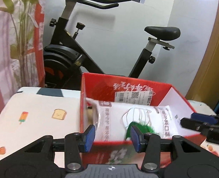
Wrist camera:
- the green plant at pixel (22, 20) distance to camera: 348mm
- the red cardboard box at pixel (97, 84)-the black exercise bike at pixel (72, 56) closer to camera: The red cardboard box
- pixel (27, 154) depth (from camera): 59mm
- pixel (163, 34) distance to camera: 725mm
